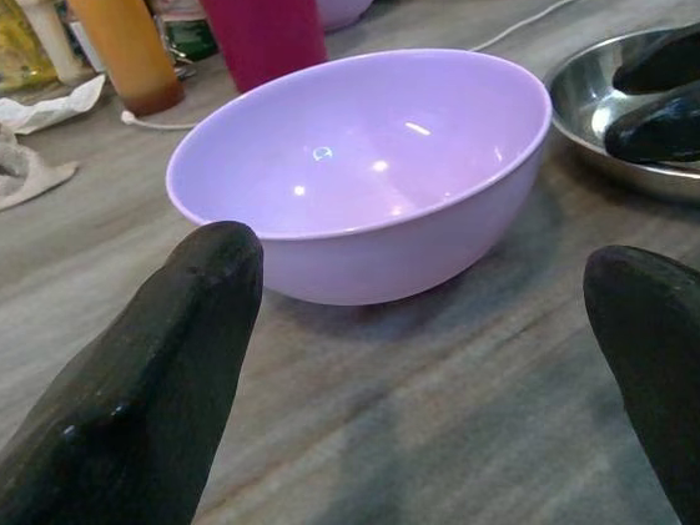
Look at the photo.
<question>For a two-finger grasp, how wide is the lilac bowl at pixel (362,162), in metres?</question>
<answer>Approximately 0.113 m.</answer>
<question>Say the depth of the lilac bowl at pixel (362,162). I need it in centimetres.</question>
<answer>That's 25.5 cm.</answer>
